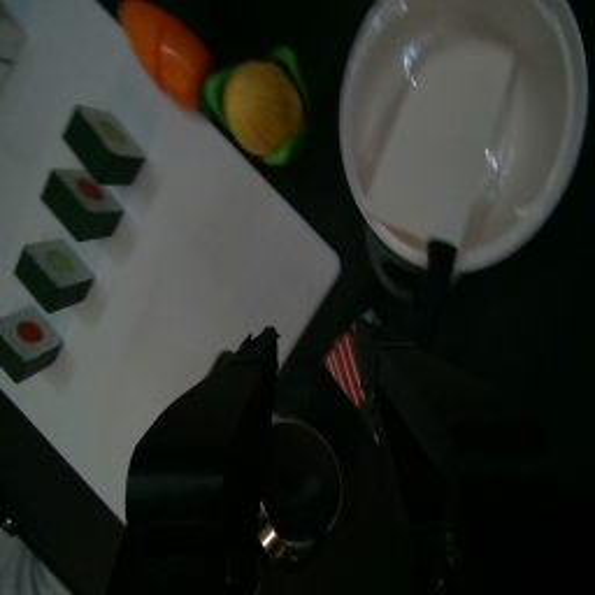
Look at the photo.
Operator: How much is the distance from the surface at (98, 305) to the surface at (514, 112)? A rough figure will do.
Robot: About 0.32 metres
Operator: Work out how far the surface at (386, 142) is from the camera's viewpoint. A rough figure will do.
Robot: About 0.21 metres
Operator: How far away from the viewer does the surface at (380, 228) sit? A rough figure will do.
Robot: About 0.20 metres
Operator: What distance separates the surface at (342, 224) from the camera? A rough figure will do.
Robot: About 0.26 metres
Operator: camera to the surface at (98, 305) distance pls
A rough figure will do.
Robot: About 0.30 metres
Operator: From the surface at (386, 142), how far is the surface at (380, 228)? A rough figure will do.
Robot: About 0.04 metres
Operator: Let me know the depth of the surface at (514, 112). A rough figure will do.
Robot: About 0.21 metres
